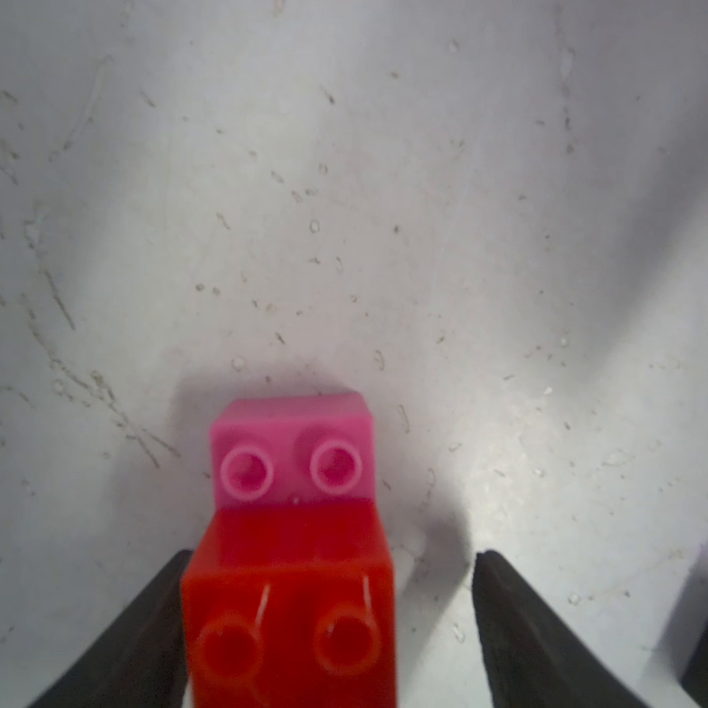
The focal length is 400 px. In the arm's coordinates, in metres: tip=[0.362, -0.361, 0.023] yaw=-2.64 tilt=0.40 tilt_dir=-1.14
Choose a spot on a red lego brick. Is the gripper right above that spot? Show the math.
Red lego brick: at (287, 579)
Spot straight below the gripper: (342, 562)
Offset right in the picture ≈ -0.009 m
Offset up in the picture ≈ 0.021 m, ignoring height (the point only appears below the landing spot because of the viewpoint)
Picture right, in the arm's axes = (cos(yaw), sin(yaw)) = (cos(-2.64), sin(-2.64)) = (-0.877, -0.481)
Picture up, in the arm's axes = (-sin(yaw), cos(yaw)) = (0.481, -0.877)
Move = offset right × picture right + offset up × picture up = -0.009 × (-0.877, -0.481) + 0.021 × (0.481, -0.877) = (0.018, -0.014) m
Goal = tip + move = (0.362, -0.361) + (0.018, -0.014) = (0.380, -0.375) m
Length of the move = √(0.018² + (-0.014)²) = 0.023 m
Lined up (within 0.02 m)? 0.023 ≥ 0.02, so no
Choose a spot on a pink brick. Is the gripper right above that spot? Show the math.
Pink brick: at (291, 448)
Spot straight below the gripper: (342, 562)
Offset right in the picture ≈ -0.010 m
Offset up in the picture ≈ 0.034 m
Picture right, in the arm's axes = (cos(yaw), sin(yaw)) = (cos(-2.64), sin(-2.64)) = (-0.877, -0.481)
Picture up, in the arm's axes = (-sin(yaw), cos(yaw)) = (0.481, -0.877)
Move = offset right × picture right + offset up × picture up = -0.010 × (-0.877, -0.481) + 0.034 × (0.481, -0.877) = (0.025, -0.025) m
Goal = tip + move = (0.362, -0.361) + (0.025, -0.025) = (0.387, -0.386) m
Length of the move = √(0.025² + (-0.025)²) = 0.035 m
Lined up (within 0.02 m)? 0.035 ≥ 0.02, so no
